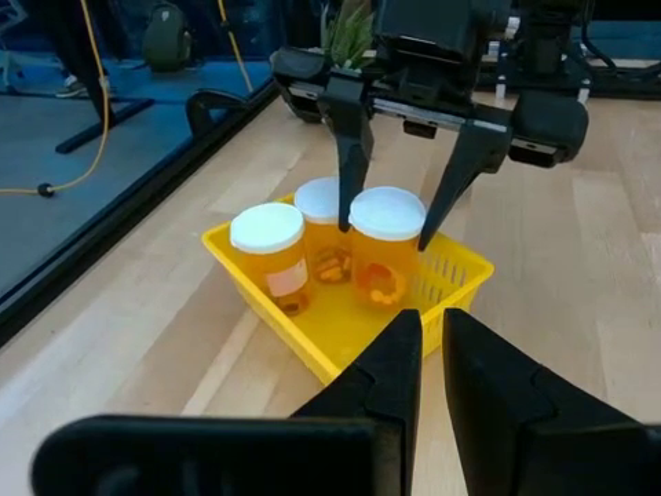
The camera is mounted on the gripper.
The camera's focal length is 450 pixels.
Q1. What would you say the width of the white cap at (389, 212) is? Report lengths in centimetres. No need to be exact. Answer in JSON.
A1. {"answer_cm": 4}

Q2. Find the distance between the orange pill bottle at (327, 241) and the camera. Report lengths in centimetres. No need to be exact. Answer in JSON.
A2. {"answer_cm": 30}

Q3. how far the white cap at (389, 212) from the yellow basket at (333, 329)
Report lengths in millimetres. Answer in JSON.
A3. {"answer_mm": 88}

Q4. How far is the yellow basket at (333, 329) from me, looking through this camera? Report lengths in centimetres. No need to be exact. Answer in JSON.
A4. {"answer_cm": 29}

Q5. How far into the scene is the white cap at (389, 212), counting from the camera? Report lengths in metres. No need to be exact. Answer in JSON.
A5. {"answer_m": 0.26}

